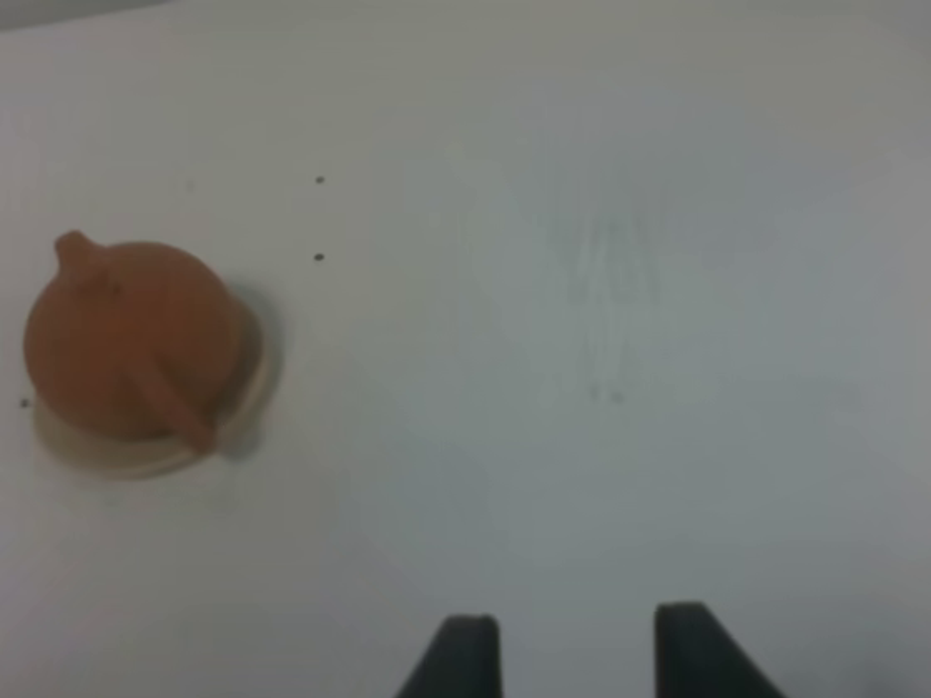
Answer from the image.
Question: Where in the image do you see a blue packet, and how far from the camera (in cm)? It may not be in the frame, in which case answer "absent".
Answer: absent

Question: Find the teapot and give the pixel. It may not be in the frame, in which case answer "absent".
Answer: <125, 341>

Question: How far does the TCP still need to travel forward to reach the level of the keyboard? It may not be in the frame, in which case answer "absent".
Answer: absent

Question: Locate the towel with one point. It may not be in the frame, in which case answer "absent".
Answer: absent

